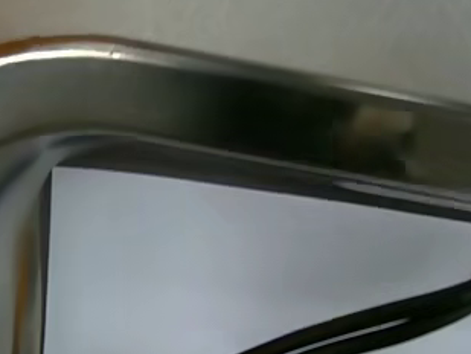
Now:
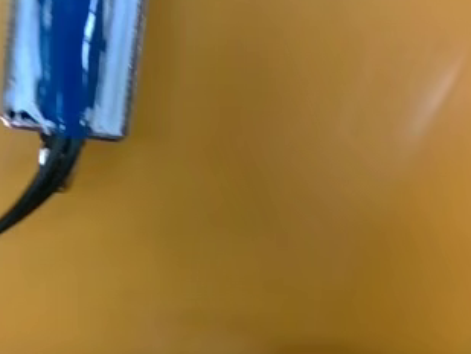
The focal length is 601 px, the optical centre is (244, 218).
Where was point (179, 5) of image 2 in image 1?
out of view
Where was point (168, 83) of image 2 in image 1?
out of view
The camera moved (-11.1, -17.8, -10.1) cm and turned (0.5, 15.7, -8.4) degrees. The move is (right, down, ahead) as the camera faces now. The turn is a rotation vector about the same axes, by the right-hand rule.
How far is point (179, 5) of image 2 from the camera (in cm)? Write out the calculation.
Match in image 1: out of view, so can't triangulate
Estimated depth: about 8.6 cm
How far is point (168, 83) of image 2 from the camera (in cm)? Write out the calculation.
Match in image 1: out of view, so can't triangulate
Estimated depth: about 9.0 cm
